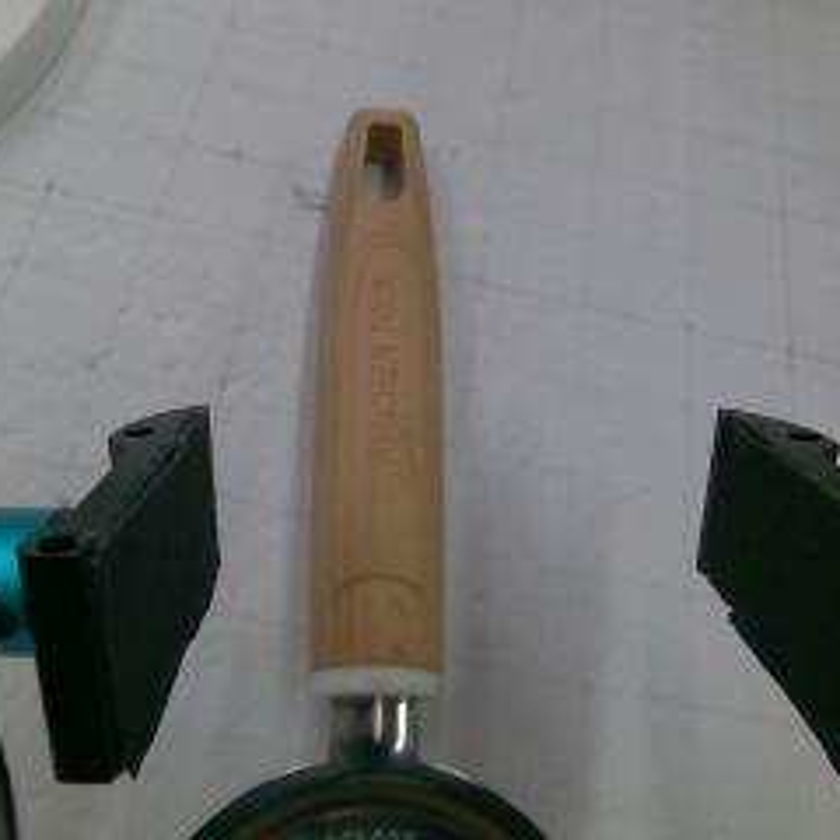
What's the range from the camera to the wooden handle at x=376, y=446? 12.8 cm
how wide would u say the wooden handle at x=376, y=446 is 2.2 cm
